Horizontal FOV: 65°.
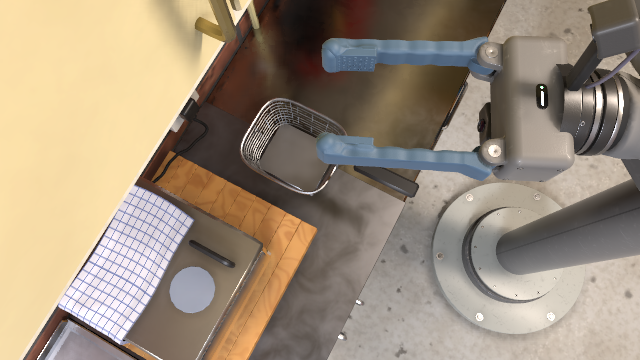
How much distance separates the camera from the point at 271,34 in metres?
1.077

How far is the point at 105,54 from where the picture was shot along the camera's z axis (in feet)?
0.914

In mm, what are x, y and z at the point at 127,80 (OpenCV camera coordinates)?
(-119, -62, 309)

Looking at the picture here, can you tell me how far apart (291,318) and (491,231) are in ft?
3.337

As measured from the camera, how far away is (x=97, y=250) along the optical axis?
2.534 ft

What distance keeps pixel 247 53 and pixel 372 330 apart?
1130mm

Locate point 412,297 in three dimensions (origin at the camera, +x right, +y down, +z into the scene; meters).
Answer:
(0.334, 0.425, 1.805)

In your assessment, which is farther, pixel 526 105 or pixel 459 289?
pixel 459 289

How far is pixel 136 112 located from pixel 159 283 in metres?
0.489

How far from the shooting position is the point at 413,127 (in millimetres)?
1015

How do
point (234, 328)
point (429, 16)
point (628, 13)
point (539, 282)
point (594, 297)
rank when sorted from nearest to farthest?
point (628, 13) → point (234, 328) → point (429, 16) → point (539, 282) → point (594, 297)

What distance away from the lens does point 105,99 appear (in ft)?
0.976

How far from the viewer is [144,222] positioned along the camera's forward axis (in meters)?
0.783

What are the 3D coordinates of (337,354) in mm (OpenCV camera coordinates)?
(62, 617, 1765)

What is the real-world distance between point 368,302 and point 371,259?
0.905 metres

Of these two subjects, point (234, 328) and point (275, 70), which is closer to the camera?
point (234, 328)

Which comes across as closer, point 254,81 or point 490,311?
point 254,81

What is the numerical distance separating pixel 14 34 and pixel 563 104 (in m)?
0.327

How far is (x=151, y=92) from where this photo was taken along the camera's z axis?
0.340 m

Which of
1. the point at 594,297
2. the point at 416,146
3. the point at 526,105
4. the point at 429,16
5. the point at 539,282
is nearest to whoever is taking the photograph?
the point at 526,105

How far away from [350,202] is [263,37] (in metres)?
0.407

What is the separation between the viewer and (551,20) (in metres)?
2.059

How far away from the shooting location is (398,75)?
1.044 metres
